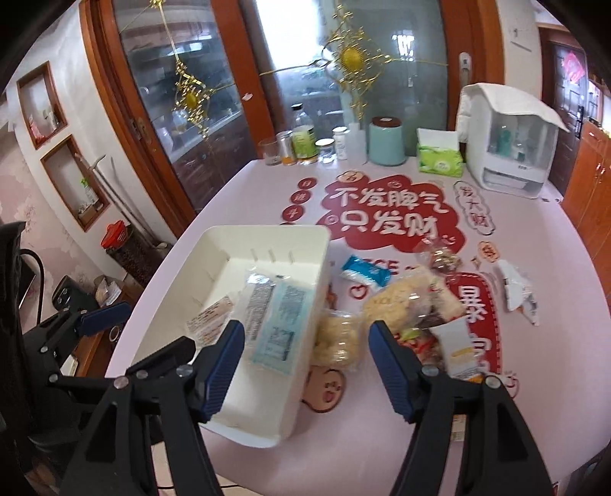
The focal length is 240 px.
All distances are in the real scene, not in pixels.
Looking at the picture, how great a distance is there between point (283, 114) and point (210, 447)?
2.938 feet

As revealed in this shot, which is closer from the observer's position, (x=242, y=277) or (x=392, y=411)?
(x=392, y=411)

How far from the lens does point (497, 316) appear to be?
0.28 m

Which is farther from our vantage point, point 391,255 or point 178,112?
point 178,112

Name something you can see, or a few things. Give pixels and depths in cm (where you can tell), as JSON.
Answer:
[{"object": "white-and-orange packet", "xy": [460, 350], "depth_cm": 22.1}, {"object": "torn white wrapper", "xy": [515, 289]}, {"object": "blue-and-white packet", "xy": [364, 273], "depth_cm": 36.8}, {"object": "smaller biscuit bag", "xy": [338, 339], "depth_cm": 29.1}]

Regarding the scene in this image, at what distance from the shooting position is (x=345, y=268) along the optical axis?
0.39 metres

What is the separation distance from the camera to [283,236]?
1.277ft

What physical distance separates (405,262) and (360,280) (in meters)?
0.10

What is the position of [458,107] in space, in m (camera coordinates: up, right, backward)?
(0.463, 0.454, -0.471)

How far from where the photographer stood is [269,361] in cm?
27.8

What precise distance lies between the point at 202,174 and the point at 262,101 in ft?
1.75

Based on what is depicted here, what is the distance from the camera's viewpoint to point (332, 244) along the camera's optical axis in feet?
1.48

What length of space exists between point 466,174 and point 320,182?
1.462ft

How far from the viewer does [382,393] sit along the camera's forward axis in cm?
25.9

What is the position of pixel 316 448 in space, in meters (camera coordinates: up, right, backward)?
(-0.233, 0.013, -0.225)

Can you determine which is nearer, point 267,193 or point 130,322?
point 130,322

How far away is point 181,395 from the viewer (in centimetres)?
6.2

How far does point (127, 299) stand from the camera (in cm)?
109.2
